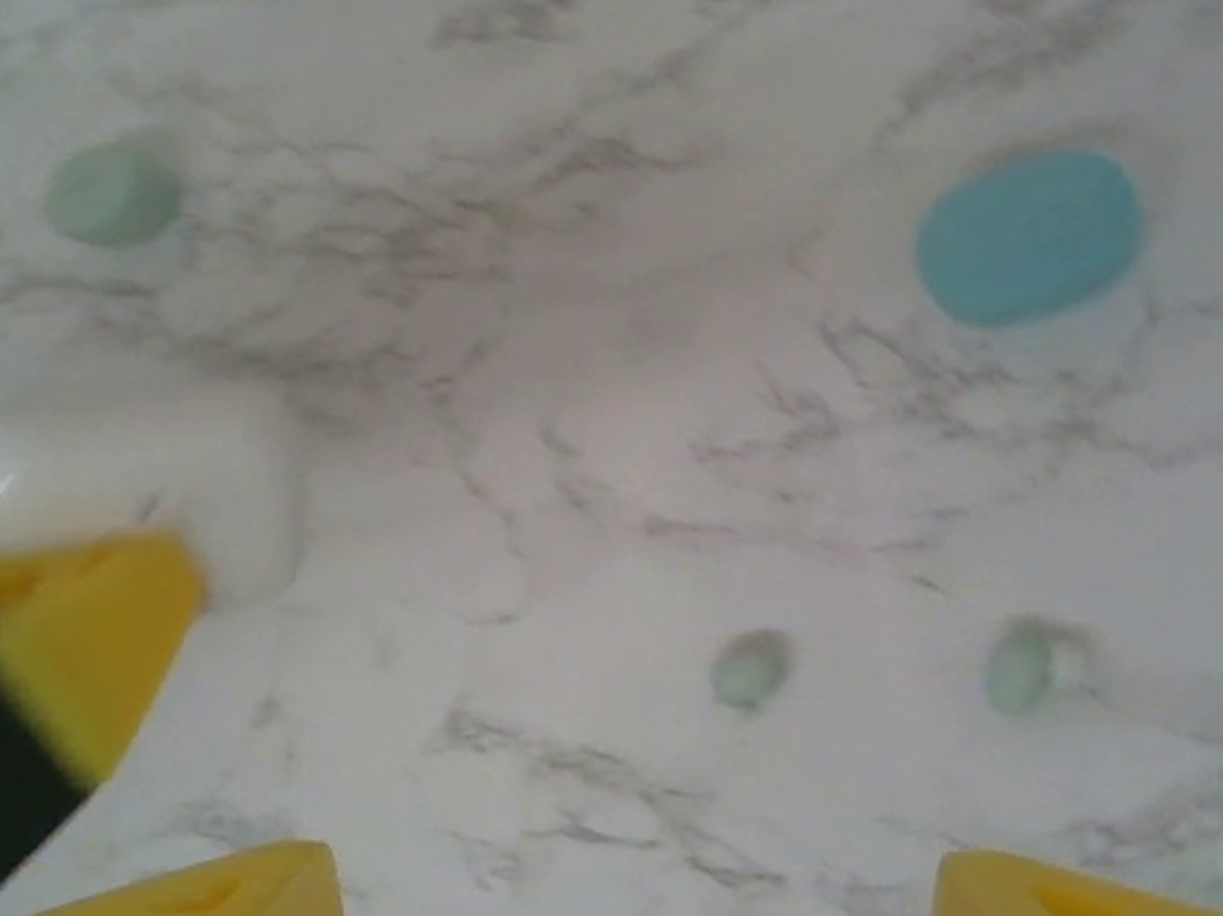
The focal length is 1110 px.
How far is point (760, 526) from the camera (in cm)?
34.0
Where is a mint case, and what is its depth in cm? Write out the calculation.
Location: (115, 194)
Edges: (111, 143), (111, 244)
Size in pixels = 244 - 143 = 101 px
True size ≈ 4.5 cm
Distance = focal length * true size / size in pixels = 1110 * 4.5 / 101 = 49.5 cm
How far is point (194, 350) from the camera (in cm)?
46.6
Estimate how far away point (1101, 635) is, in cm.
29.2
